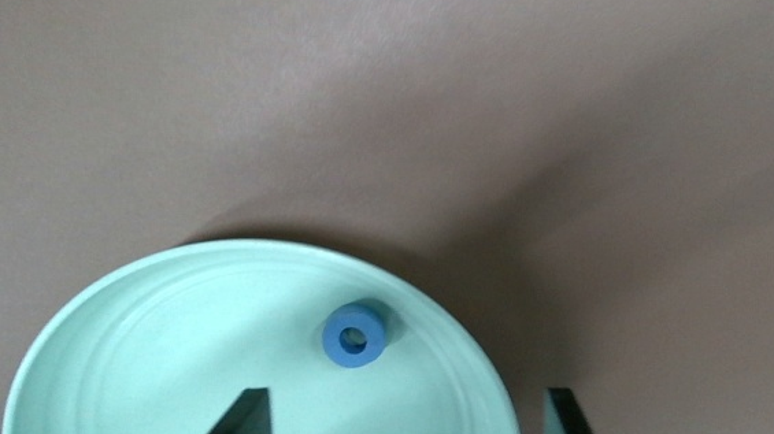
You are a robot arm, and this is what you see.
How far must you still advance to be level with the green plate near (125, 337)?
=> 42 mm
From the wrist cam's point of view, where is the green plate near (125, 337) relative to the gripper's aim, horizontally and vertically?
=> 114 mm left, 6 mm up
